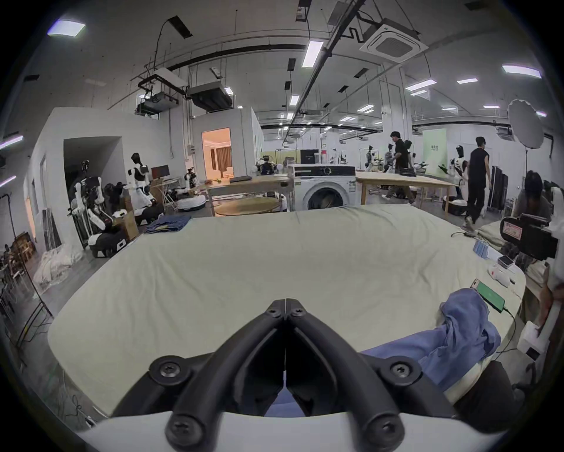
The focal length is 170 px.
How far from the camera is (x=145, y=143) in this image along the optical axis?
360.5 cm

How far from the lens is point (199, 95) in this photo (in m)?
3.59

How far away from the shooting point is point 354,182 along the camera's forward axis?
1430 mm

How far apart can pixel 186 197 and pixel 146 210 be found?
1011 mm

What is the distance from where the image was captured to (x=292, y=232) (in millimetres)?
761

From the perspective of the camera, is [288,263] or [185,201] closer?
[288,263]

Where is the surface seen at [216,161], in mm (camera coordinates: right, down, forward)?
(-2637, -2571, 6004)

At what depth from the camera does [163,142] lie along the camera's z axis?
14.365 ft

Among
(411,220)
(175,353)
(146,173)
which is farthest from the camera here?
(146,173)

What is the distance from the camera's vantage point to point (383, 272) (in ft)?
1.45

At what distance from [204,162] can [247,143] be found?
1.79 meters

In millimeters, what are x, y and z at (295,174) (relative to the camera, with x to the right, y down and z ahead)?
(113, -448, 1384)

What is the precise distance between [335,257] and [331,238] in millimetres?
148

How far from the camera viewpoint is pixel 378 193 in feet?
14.03

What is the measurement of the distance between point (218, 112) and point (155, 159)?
2.83m

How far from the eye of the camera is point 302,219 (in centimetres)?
93.9

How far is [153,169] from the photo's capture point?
3820 millimetres

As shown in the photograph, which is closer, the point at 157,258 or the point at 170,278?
the point at 170,278

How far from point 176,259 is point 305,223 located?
25.00 inches

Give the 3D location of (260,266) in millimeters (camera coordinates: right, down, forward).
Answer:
(-71, 130, 527)

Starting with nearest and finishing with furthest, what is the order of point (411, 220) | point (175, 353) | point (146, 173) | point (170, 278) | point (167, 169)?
point (175, 353) → point (170, 278) → point (411, 220) → point (146, 173) → point (167, 169)

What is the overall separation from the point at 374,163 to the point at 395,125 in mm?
1849

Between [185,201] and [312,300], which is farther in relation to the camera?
[185,201]
